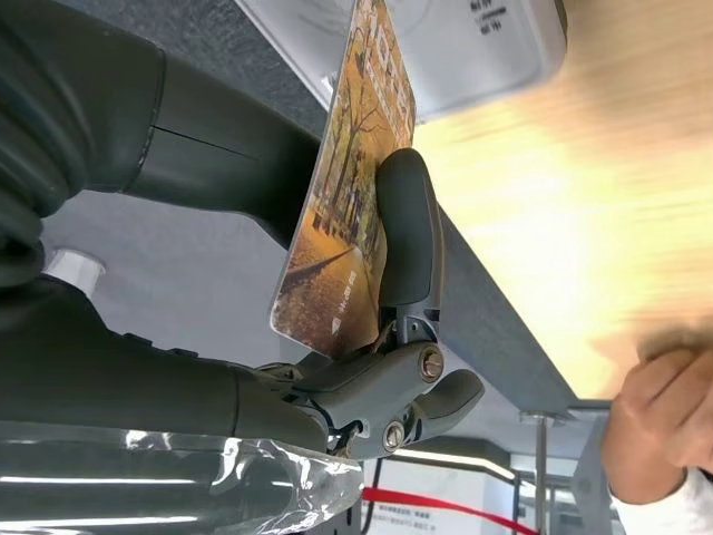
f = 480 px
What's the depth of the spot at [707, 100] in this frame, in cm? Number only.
18.0

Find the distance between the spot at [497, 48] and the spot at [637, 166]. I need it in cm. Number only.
11.5

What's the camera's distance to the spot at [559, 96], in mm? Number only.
192

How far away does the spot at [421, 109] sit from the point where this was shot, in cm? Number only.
17.2

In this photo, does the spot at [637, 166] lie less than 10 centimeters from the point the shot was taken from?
no

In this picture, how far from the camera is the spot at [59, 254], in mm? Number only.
2491

